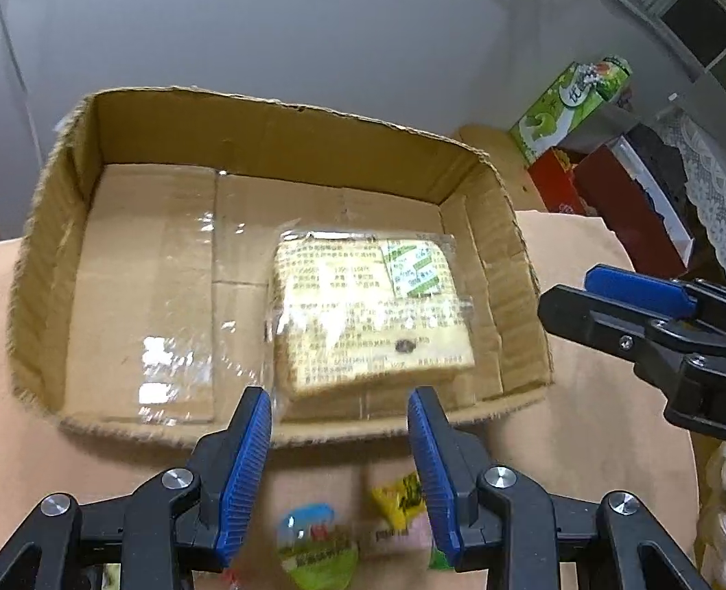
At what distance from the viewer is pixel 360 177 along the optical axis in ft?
0.888

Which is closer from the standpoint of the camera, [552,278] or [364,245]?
[364,245]

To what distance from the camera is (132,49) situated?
1.433 ft

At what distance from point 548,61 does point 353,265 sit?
2.426 feet

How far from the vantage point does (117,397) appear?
0.171 meters

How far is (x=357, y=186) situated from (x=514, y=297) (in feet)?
0.412

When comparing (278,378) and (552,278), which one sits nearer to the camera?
(278,378)

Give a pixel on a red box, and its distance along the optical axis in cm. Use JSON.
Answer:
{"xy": [598, 182], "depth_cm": 71.9}

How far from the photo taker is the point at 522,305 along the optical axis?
236mm

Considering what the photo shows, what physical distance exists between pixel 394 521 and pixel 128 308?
6.87 inches

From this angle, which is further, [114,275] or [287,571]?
[114,275]

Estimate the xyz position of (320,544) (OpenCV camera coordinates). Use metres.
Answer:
(-0.018, 0.117, 0.172)

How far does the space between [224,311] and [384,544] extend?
0.151 metres

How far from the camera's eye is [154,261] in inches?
8.03

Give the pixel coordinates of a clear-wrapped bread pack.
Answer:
(370, 321)

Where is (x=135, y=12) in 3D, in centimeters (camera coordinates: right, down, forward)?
(-28.4, -35.9, 38.8)

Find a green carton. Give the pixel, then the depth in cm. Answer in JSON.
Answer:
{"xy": [569, 108], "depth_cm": 72.7}

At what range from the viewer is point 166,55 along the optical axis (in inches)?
18.48

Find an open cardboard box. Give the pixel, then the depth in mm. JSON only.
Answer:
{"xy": [55, 273], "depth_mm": 161}

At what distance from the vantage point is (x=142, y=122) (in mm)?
195

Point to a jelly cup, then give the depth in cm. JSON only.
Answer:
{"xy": [315, 547], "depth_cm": 17.0}

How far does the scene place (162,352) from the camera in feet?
0.617
